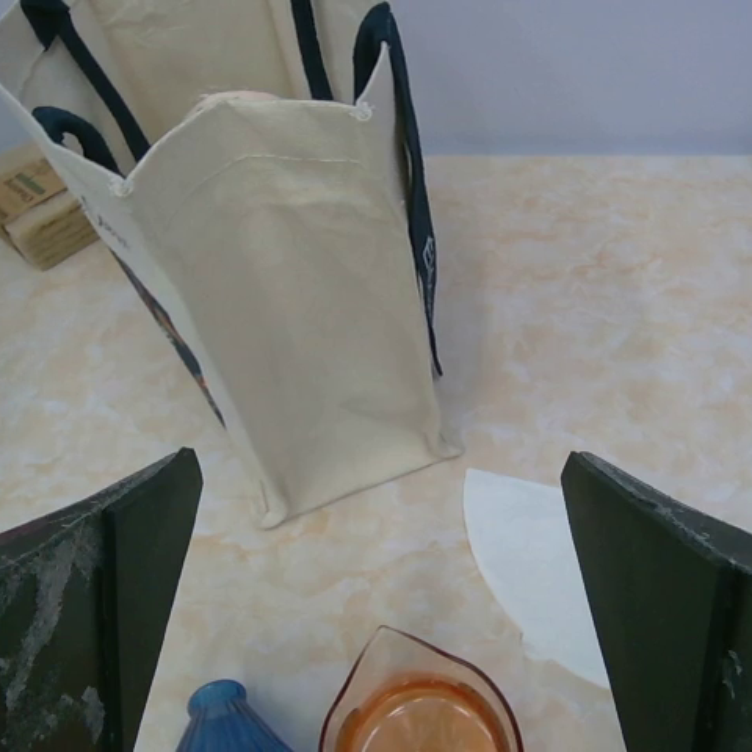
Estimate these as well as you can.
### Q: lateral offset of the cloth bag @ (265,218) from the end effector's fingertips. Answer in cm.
The arm's lateral step to align the jaws with the cloth bag is 5.8 centimeters left.

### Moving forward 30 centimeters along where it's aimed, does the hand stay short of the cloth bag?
No

